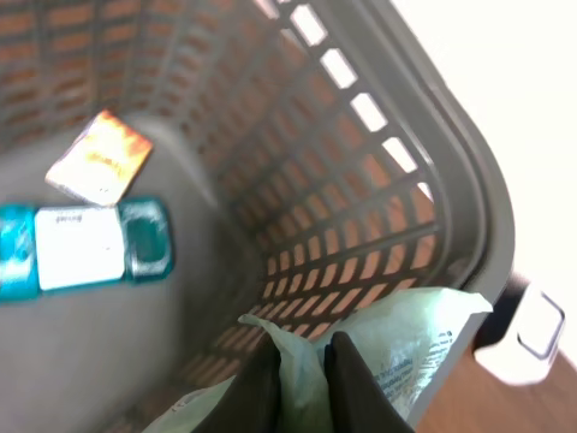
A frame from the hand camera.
What's the depth to the spot at <340, 31>? A rough figure will do.
24 centimeters from the camera.
Let me know the depth of the spot at <0, 233>. A rough figure will do.
29 centimeters.
In this picture, how far from the camera is the spot at <99, 365>? A rough figure will do.
Approximately 31 centimeters.
